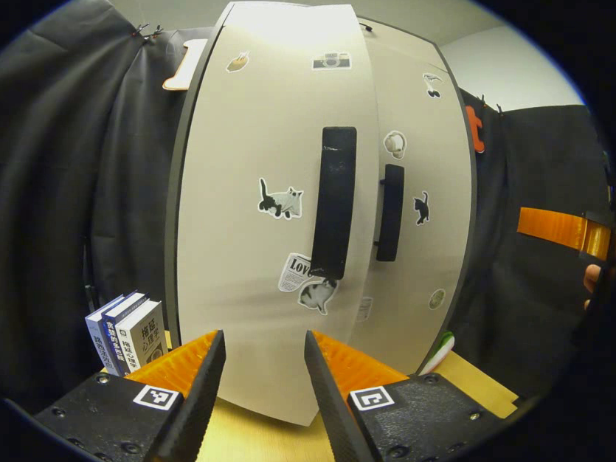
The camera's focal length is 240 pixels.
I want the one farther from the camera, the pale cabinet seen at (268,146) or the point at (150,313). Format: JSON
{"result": "point at (150,313)"}

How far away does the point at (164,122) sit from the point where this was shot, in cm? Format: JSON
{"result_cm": 53.9}

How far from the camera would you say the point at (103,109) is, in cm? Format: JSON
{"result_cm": 39.9}

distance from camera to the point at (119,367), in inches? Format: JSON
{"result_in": 11.9}

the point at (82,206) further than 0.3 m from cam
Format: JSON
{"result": true}

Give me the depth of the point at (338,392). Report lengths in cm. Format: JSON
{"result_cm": 7.2}

